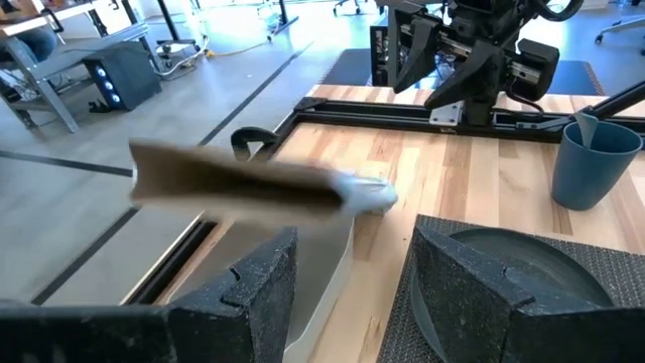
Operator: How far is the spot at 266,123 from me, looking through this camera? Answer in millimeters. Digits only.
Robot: 2549
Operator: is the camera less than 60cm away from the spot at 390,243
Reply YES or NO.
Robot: YES.
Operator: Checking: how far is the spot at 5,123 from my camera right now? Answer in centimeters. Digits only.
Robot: 323.9
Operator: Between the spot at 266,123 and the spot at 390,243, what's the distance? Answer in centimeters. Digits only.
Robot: 224.1
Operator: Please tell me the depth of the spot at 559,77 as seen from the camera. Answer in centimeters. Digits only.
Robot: 251.9
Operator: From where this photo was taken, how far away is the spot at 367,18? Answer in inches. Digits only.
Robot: 172.2
